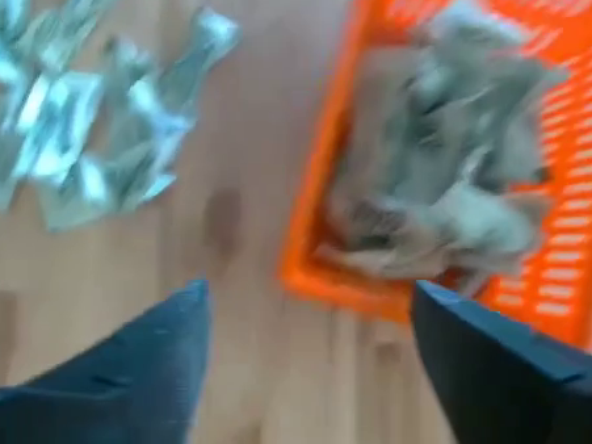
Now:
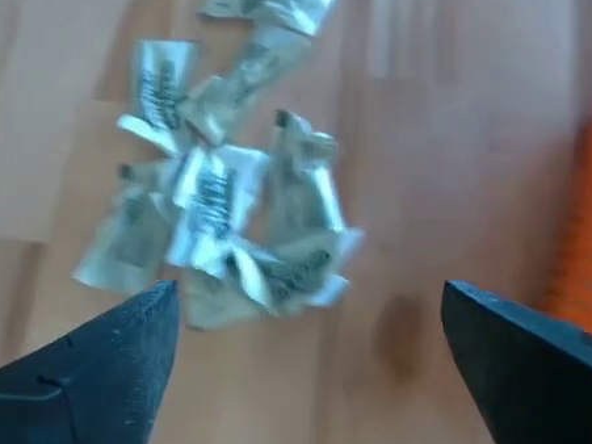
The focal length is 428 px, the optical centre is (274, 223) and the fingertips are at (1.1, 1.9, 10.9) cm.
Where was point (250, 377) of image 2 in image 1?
[103, 264]
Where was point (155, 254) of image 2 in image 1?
[12, 172]
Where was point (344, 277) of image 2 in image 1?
[172, 174]
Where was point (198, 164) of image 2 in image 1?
[43, 91]
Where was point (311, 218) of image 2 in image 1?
[142, 129]
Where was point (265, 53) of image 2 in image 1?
out of view
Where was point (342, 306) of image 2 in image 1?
[174, 199]
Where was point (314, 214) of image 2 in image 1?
[143, 125]
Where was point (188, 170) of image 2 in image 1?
[33, 97]
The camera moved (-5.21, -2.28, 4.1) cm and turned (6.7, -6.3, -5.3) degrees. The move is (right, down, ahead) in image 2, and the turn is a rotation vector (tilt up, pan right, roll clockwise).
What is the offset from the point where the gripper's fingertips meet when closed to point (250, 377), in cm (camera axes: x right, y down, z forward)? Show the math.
In image 1: (103, 264)
Lens distortion: small
With the camera's turn undone = (103, 264) rotated by (-6.7, 6.3, 5.3) degrees = (148, 299)
Shift in x = 148 - 250 = -102 px
Pixels from centre = 148 - 274 = -126 px
Depth = (focal length × move right - pixels from centre × move ahead) / shift = (428 × (-5.21) - (-126) × 4.1) / (-102) = (-2229.88 - (-516.6)) / (-102) = -1713.28 / (-102) = 16.8 cm
Right of the camera = (x - centre x) × depth / focal length = (250 - 274) × 16.8 / 428 = -0.9 cm
Down from the camera = (y - centre y) × depth / focal length = (377 - 223) × 16.8 / 428 = 6.0 cm
Offset = (right, down, depth) - fingertips = (-0.9, 6.0, 16.8) - (1.1, 1.9, 10.9) = (-2.0, 4.1, 5.9) cm
Would closing now pinch that exact spot? no
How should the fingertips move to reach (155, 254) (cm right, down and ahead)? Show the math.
In image 1: (12, 172)
Lens distortion: small
With the camera's turn undone = (12, 172) rotated by (-6.7, 6.3, 5.3) degrees = (78, 203)
Shift in x = 78 - 155 = -77 px
Pixels from centre = 78 - 274 = -196 px
Depth = (focal length × move right - pixels from centre × move ahead) / shift = (428 × (-5.21) - (-196) × 4.1) / (-77) = (-2229.88 - (-803.6)) / (-77) = -1426.28 / (-77) = 18.5 cm
Right of the camera = (x - centre x) × depth / focal length = (155 - 274) × 18.5 / 428 = -5.1 cm
Down from the camera = (y - centre y) × depth / focal length = (254 - 223) × 18.5 / 428 = 1.3 cm
Offset = (right, down, depth) - fingertips = (-5.1, 1.3, 18.5) - (1.1, 1.9, 10.9) = (-6.2, -0.6, 7.6) cm
Would closing now pinch that exact spot? no
